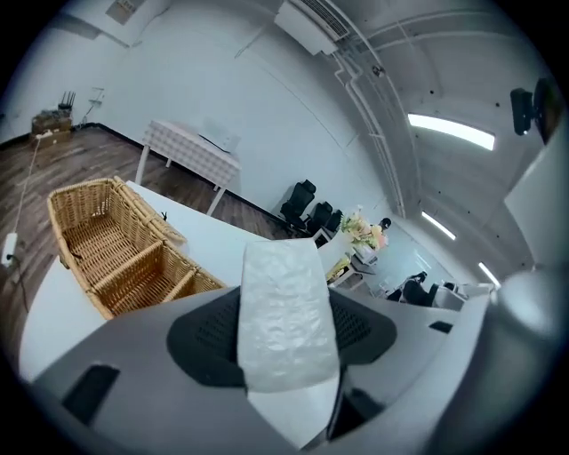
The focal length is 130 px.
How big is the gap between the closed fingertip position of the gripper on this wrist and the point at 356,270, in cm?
156.6

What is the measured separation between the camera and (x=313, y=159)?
8.082 feet

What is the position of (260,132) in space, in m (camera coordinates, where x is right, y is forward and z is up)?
(-0.374, 1.930, 1.496)

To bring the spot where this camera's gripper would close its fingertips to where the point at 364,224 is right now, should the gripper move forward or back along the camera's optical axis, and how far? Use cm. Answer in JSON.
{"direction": "forward", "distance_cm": 25.9}

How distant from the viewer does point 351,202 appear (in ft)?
11.161

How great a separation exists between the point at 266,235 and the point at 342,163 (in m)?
2.279

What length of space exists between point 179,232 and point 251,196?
90.45 inches

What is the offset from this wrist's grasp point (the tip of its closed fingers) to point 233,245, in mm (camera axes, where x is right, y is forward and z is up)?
(-162, 281, -13)

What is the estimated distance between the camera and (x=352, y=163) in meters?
2.777

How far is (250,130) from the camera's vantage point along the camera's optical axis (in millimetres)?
1859

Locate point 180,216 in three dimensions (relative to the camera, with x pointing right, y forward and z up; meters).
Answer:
(-0.291, 0.320, 0.021)

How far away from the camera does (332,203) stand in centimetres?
320.2

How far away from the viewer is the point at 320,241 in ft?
11.362

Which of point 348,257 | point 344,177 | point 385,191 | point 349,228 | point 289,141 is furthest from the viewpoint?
point 385,191

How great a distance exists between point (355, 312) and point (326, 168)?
2.999 meters

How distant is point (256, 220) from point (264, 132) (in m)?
1.509

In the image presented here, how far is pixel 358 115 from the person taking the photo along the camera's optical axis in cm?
214.5

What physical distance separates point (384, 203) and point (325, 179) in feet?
9.390

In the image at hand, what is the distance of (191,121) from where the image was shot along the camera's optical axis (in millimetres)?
1471

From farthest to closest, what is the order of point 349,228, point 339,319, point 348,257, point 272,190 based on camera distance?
point 272,190
point 348,257
point 349,228
point 339,319

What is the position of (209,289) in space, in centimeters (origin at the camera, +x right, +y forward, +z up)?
(-11.6, 18.1, -10.2)

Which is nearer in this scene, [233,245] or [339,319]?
[339,319]

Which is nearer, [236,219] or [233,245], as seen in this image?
[233,245]

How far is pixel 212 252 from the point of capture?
0.317 meters

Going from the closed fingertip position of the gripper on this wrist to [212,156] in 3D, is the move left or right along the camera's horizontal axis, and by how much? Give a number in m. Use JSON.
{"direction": "left", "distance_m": 0.667}

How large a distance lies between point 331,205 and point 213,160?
282.4cm
